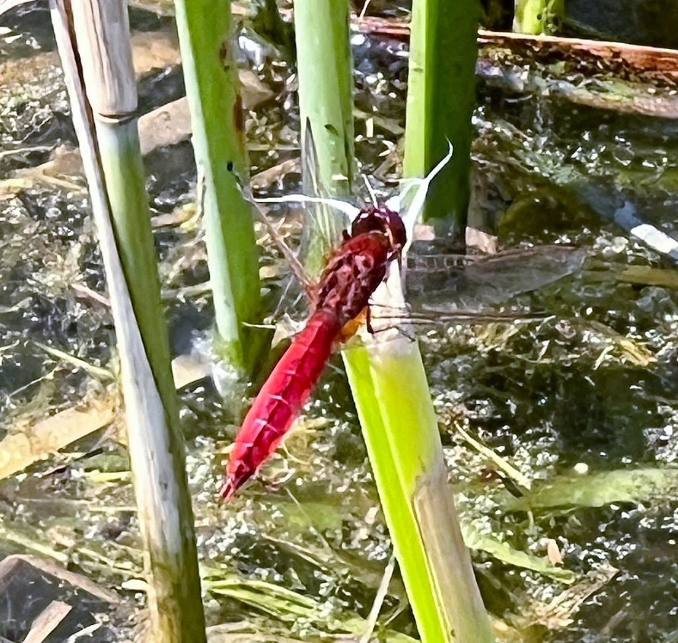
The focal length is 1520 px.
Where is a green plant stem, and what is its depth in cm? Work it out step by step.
Position in the image: (417, 490)
Edges: (376, 343), (457, 639)
Span in the image = sqrt((457 - 376)^2 + (639 - 343)^2) = 307 px
Real span: about 3.7 cm
Distance = focal length * real span / span in the image = 1520 * 3.7 / 307 = 18.3 cm
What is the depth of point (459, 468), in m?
0.267
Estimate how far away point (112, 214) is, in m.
0.183
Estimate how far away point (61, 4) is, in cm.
17.2
